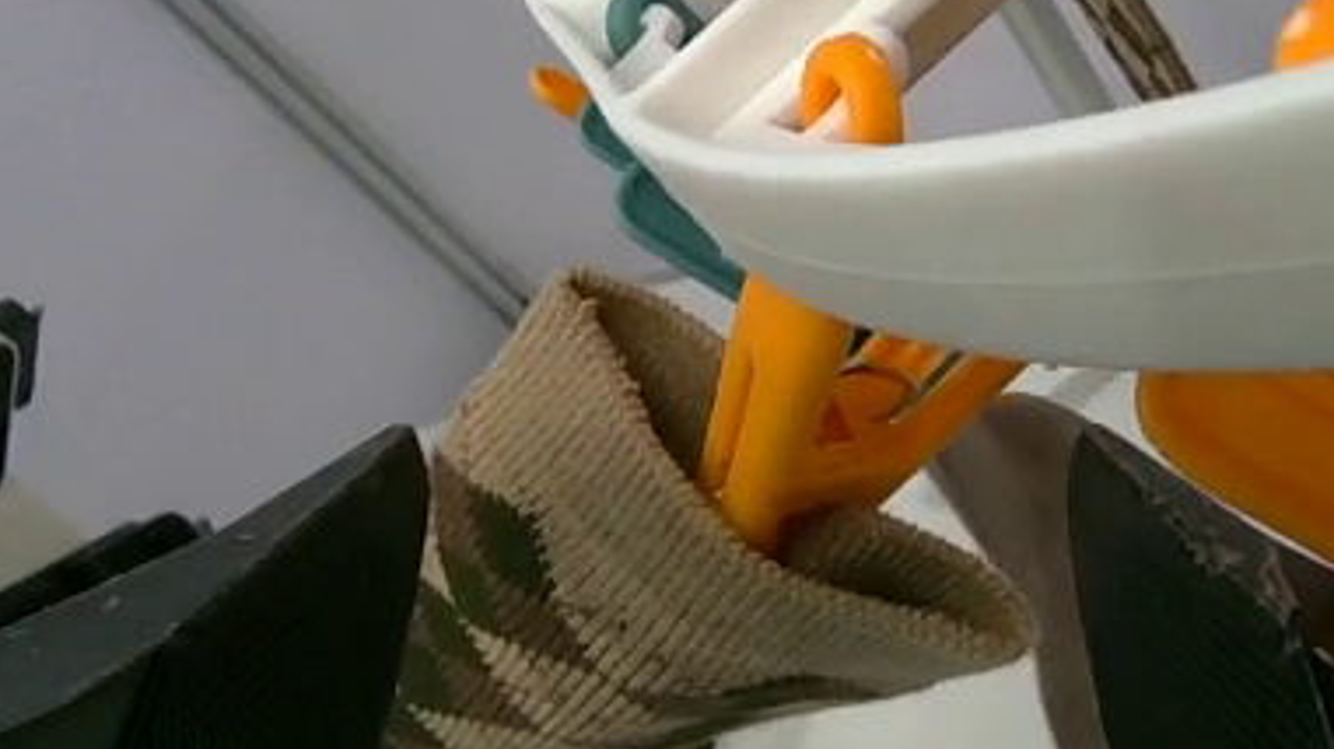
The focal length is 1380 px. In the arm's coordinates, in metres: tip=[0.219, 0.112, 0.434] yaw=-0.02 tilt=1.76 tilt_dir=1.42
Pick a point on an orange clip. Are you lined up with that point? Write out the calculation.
Orange clip: pixel (814, 428)
Where the gripper would land, going straight down: (742, 453)
Error right in the picture: about 0.018 m
Error up in the picture: about -0.020 m
Picture right, in the arm's axes = (cos(yaw), sin(yaw)) = (cos(-0.02), sin(-0.02)) = (1.000, -0.020)
Picture up, in the arm's axes = (-sin(yaw), cos(yaw)) = (0.020, 1.000)
Move = error right * picture right + error up * picture up = 0.018 * (1.000, -0.020) + (-0.020) * (0.020, 1.000) = (0.018, -0.020) m
Target = tip + move = (0.219, 0.112) + (0.018, -0.020) = (0.237, 0.092) m
Length of the move = sqrt(0.018^2 + (-0.020)^2) = 0.027 m
Lined up (within 0.02 m)? 0.027 >= 0.02, so no
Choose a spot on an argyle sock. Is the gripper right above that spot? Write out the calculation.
Argyle sock: pixel (603, 631)
Where the gripper would land, going straight down: (742, 453)
Error right in the picture: about -0.017 m
Error up in the picture: about -0.017 m
Picture right, in the arm's axes = (cos(yaw), sin(yaw)) = (cos(-0.02), sin(-0.02)) = (1.000, -0.020)
Picture up, in the arm's axes = (-sin(yaw), cos(yaw)) = (0.020, 1.000)
Move = error right * picture right + error up * picture up = -0.017 * (1.000, -0.020) + (-0.017) * (0.020, 1.000) = (-0.017, -0.017) m
Target = tip + move = (0.219, 0.112) + (-0.017, -0.017) = (0.202, 0.095) m
Length of the move = sqrt((-0.017)^2 + (-0.017)^2) = 0.024 m
Lined up (within 0.02 m)? 0.024 >= 0.02, so no
